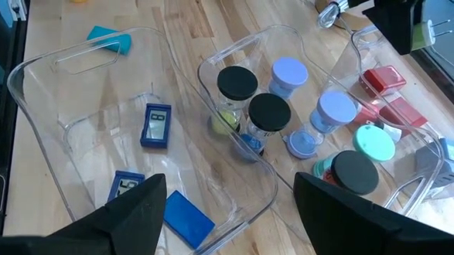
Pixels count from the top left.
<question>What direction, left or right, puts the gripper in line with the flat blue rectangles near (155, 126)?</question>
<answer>left</answer>
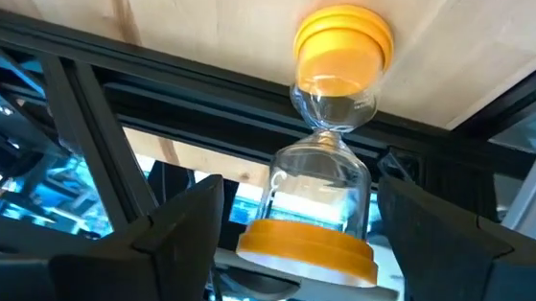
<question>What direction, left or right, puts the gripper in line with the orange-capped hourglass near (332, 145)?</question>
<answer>right</answer>
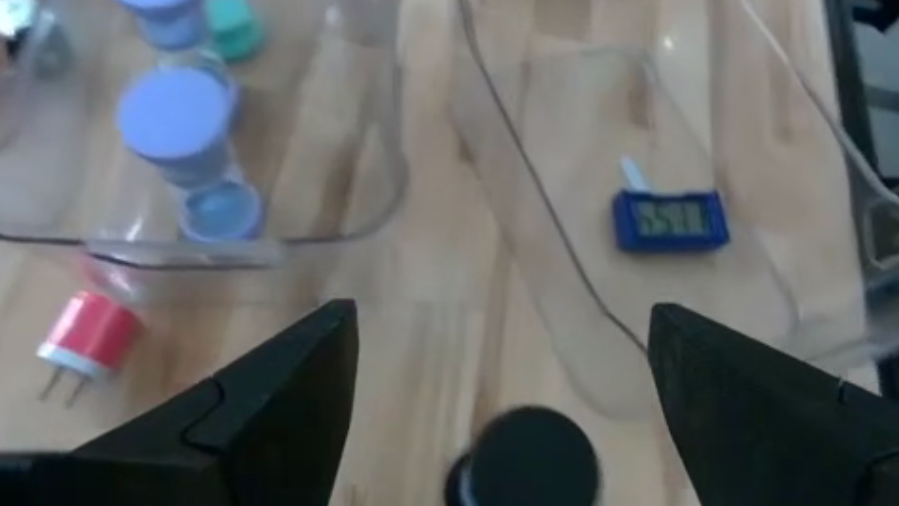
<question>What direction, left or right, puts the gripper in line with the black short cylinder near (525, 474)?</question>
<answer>right</answer>
